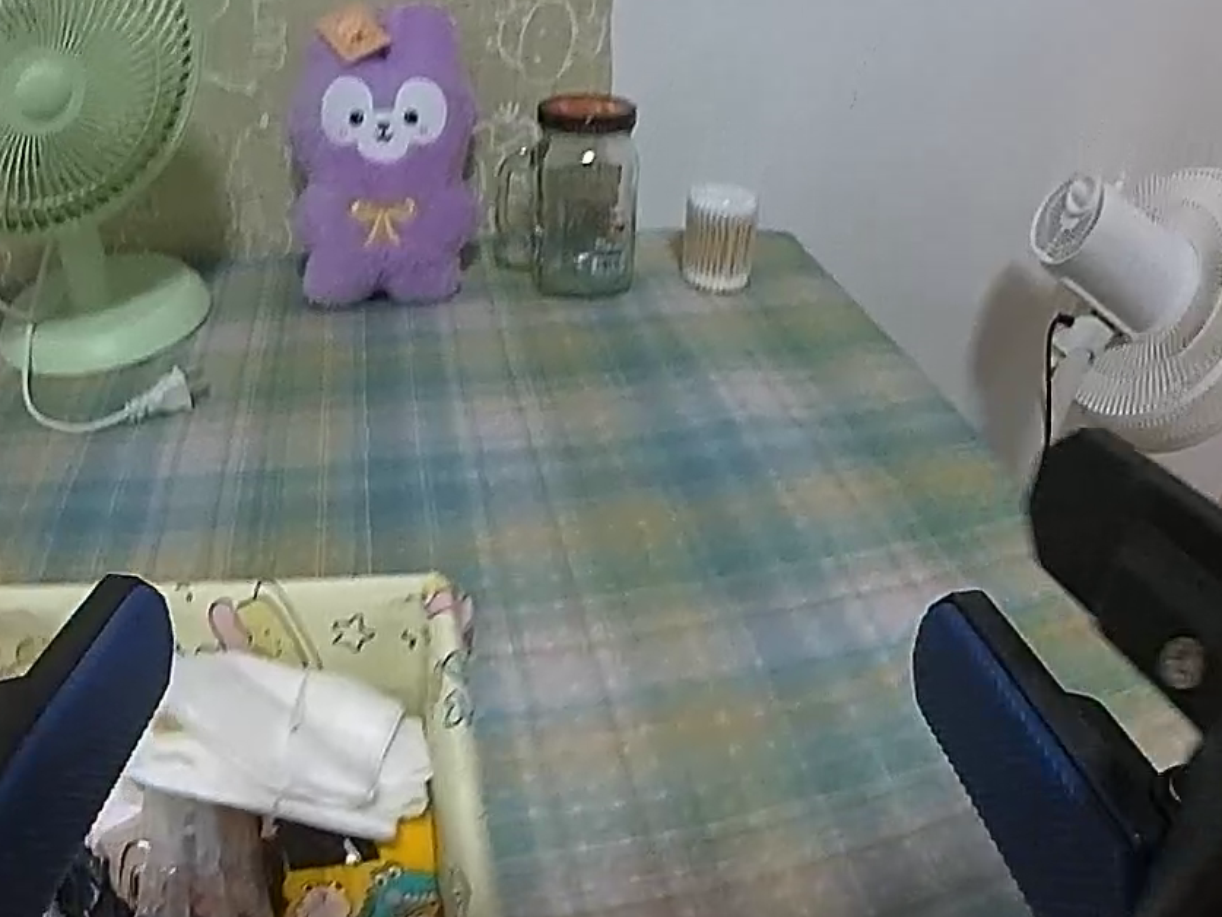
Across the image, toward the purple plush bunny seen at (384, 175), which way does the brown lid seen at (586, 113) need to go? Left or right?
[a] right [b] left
[b] left
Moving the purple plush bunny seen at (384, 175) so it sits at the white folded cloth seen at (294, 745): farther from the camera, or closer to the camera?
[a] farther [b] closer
[b] closer
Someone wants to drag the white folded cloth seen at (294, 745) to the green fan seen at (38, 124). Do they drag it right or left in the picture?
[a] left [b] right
[a] left
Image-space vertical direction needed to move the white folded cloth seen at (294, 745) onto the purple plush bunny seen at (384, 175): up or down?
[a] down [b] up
[b] up
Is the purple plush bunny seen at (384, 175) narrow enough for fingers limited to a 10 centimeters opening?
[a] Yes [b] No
[b] No
